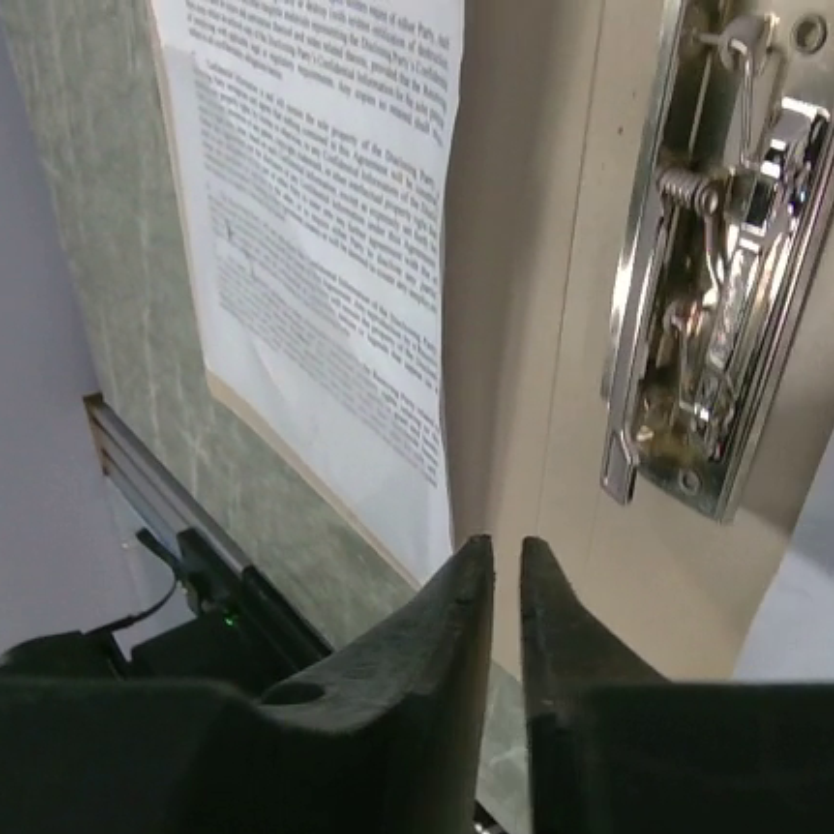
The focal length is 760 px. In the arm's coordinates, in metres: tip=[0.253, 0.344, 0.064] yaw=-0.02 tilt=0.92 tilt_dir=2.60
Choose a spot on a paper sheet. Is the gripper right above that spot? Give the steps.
Paper sheet: pixel (312, 107)
Going straight down, the gripper lands at: (652, 485)
Offset right in the image ≈ -0.137 m
Offset up in the image ≈ 0.076 m
Image right, in the arm's axes = (cos(yaw), sin(yaw)) = (cos(-0.02), sin(-0.02)) = (1.000, -0.020)
Image up, in the arm's axes = (-sin(yaw), cos(yaw)) = (0.020, 1.000)
Move = offset right × image right + offset up × image up = -0.137 × (1.000, -0.020) + 0.076 × (0.020, 1.000) = (-0.135, 0.079) m
Target = tip + move = (0.253, 0.344) + (-0.135, 0.079) = (0.118, 0.423) m
Distance to move = √((-0.135)² + 0.079²) = 0.156 m
Lined up (within 0.02 m)? 0.156 ≥ 0.02, so no
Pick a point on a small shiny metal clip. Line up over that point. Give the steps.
Small shiny metal clip: pixel (763, 86)
Going straight down, the gripper lands at: (652, 485)
Offset right in the image ≈ 0.016 m
Offset up in the image ≈ 0.082 m
Image right, in the arm's axes = (cos(yaw), sin(yaw)) = (cos(-0.02), sin(-0.02)) = (1.000, -0.020)
Image up, in the arm's axes = (-sin(yaw), cos(yaw)) = (0.020, 1.000)
Move = offset right × image right + offset up × image up = 0.016 × (1.000, -0.020) + 0.082 × (0.020, 1.000) = (0.018, 0.082) m
Target = tip + move = (0.253, 0.344) + (0.018, 0.082) = (0.271, 0.426) m
Distance to move = √(0.018² + 0.082²) = 0.084 m
Lined up before the move (within 0.02 m)? 0.084 ≥ 0.02, so no
